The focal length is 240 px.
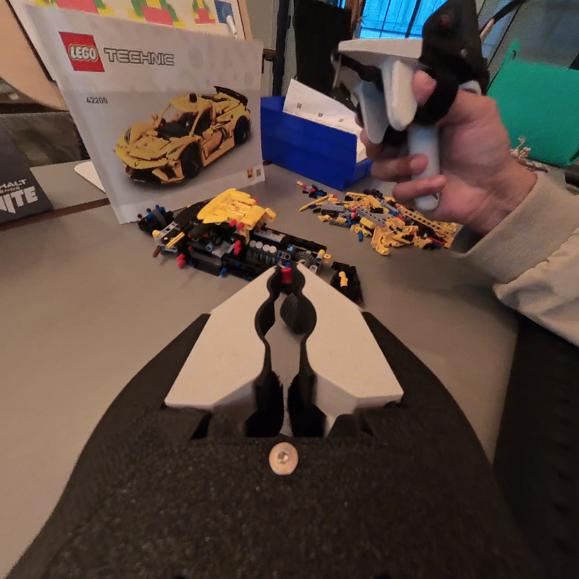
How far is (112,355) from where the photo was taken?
0.196 m

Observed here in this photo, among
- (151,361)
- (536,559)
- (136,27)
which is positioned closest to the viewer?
(536,559)

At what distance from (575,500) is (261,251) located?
29.6 cm

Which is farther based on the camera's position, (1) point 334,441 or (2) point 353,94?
(2) point 353,94

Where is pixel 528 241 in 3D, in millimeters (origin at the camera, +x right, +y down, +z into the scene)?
(229, -46, 233)

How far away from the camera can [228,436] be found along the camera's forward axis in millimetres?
56

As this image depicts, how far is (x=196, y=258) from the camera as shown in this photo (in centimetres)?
28.1

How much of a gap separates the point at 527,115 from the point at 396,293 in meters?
1.199

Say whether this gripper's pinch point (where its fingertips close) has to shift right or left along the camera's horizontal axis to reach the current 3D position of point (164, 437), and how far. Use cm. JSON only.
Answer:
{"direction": "left", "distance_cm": 2.9}

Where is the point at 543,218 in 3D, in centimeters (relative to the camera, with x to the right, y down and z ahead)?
(23.4, -6.6, 22.3)

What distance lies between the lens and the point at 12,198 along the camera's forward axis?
0.925 feet

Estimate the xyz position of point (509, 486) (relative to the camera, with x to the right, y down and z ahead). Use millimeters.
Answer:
(142, 127, 156)

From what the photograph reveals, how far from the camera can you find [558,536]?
13.7cm

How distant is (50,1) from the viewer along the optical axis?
23.3 cm

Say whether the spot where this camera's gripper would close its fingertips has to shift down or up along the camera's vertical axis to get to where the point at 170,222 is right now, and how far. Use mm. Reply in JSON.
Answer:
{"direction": "up", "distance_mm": 76}

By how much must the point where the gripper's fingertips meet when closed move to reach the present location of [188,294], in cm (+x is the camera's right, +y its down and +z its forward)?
(-10.4, 2.0, 9.9)

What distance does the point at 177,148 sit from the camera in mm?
324

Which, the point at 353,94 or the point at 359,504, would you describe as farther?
the point at 353,94

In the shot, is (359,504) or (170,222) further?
(170,222)

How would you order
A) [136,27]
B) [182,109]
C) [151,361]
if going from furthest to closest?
[182,109] → [136,27] → [151,361]

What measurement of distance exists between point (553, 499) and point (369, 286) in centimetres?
21.0

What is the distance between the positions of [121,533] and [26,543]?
6.31 inches

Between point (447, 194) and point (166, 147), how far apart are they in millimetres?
336

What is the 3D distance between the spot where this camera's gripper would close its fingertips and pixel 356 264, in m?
0.196

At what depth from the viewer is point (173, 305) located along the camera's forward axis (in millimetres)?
239

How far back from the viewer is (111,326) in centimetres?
21.5

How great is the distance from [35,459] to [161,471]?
0.174 metres
